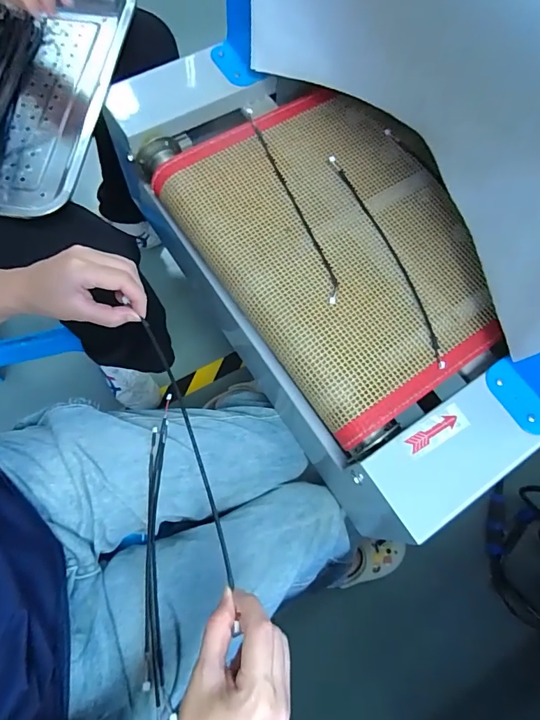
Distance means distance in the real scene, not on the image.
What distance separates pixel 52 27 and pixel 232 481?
650mm

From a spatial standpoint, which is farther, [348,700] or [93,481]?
[348,700]

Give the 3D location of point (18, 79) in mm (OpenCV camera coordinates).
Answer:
(-317, -353, 544)

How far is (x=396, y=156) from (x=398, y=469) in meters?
0.385

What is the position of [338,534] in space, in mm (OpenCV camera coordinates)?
(88, 225, 554)

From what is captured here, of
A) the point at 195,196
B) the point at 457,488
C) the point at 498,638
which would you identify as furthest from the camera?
the point at 498,638

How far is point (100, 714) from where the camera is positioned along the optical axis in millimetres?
358

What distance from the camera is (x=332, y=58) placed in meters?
0.481

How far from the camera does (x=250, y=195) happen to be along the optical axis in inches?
19.94

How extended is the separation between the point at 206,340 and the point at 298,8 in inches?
27.28

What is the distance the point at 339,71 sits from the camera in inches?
19.22

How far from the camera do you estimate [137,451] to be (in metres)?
0.479

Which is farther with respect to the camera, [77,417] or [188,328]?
[188,328]

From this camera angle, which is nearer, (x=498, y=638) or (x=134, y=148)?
(x=134, y=148)

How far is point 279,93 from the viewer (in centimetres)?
57.2

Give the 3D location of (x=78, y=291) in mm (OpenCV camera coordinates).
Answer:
(-162, -58, 365)

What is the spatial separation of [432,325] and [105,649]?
1.463 feet

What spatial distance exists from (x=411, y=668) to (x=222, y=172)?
111.0 centimetres

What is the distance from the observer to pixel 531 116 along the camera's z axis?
1.106 feet

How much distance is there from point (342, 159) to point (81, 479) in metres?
0.472

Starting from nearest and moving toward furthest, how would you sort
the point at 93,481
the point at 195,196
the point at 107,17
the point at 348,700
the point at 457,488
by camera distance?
the point at 457,488, the point at 93,481, the point at 195,196, the point at 107,17, the point at 348,700

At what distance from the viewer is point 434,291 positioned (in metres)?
0.486

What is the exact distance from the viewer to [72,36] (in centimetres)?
60.0
